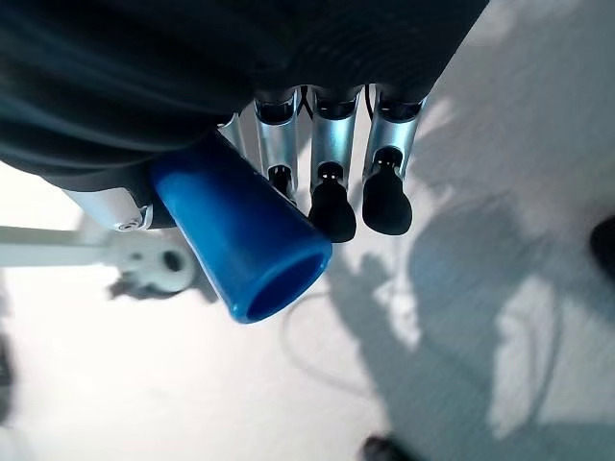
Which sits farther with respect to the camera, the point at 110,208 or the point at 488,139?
the point at 488,139

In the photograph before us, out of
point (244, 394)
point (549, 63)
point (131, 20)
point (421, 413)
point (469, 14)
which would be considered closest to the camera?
point (131, 20)

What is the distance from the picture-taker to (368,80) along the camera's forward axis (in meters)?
0.08

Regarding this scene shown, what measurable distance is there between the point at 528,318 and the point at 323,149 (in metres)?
0.36

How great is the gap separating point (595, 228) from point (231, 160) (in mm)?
395

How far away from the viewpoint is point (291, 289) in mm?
89

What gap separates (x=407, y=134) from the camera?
0.12 m

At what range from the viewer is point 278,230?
7.9 centimetres

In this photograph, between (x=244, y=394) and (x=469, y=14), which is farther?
(x=244, y=394)

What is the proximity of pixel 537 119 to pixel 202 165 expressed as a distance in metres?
0.39

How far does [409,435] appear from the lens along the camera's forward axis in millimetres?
417

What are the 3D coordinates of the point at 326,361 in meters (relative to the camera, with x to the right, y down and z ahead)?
(0.051, 0.177, 0.461)

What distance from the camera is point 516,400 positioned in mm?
357

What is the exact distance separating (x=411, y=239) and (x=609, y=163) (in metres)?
0.20

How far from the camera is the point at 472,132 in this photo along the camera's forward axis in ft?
1.18

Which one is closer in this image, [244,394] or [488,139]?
[488,139]

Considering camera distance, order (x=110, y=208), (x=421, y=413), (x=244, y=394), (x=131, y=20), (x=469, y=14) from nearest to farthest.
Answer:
(x=131, y=20), (x=469, y=14), (x=110, y=208), (x=421, y=413), (x=244, y=394)

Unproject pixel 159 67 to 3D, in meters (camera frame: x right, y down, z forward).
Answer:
(-0.022, -0.029, 0.050)

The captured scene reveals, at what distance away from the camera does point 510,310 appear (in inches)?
14.00

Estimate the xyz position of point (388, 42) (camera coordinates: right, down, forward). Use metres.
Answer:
(0.021, -0.044, 0.067)

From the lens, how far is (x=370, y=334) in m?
0.43

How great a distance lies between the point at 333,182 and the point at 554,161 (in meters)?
0.33

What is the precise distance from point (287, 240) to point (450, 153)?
36.8 cm
